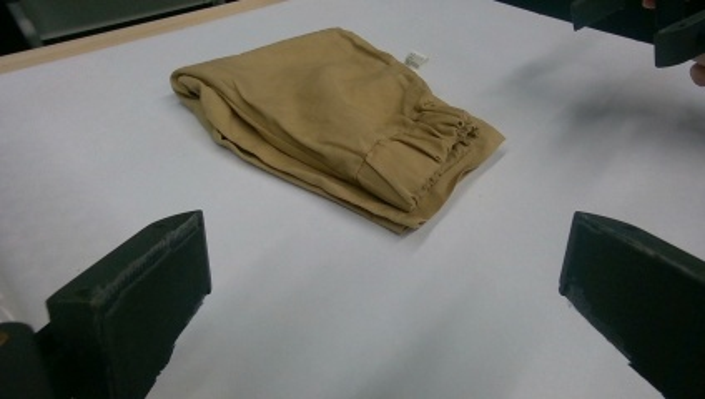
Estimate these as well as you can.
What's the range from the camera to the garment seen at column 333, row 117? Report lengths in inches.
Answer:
9.3 inches
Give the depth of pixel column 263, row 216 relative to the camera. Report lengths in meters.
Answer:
0.220 meters
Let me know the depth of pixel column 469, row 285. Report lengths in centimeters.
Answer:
19.5 centimeters
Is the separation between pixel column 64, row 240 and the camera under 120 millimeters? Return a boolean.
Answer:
false
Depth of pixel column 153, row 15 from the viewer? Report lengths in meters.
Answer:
1.546 meters
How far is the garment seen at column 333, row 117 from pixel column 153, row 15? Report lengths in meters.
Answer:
1.725 meters
